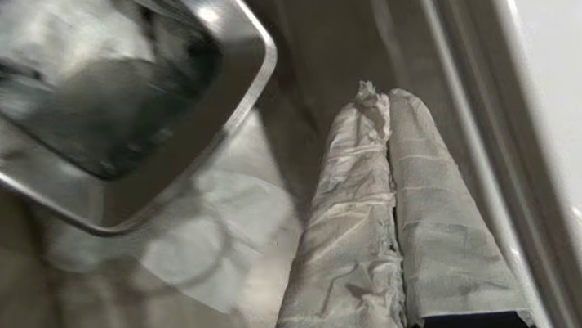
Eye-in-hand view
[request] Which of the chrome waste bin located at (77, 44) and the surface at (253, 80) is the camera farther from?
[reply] the chrome waste bin located at (77, 44)
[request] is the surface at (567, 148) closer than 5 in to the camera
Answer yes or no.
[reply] no
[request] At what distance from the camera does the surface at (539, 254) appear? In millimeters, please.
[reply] 241 mm
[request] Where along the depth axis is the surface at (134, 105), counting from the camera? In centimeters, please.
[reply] 36.9 cm
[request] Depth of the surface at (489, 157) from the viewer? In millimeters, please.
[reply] 238 mm
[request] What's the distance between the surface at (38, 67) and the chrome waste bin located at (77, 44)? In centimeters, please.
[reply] 3.4 cm
